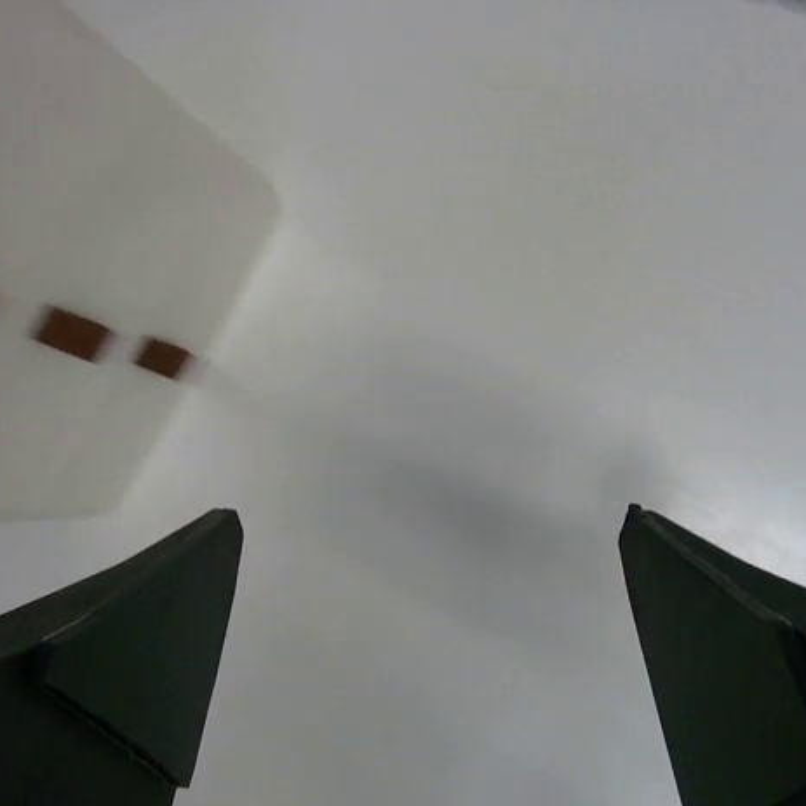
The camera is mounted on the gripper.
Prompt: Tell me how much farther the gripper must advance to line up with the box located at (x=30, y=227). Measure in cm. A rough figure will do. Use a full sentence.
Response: Along the tool axis, the box sits beyond the tool tip by 20 cm.

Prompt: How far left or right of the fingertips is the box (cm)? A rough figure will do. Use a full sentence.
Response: The left/right displacement of the box relative to the tool tip is 19 cm left.

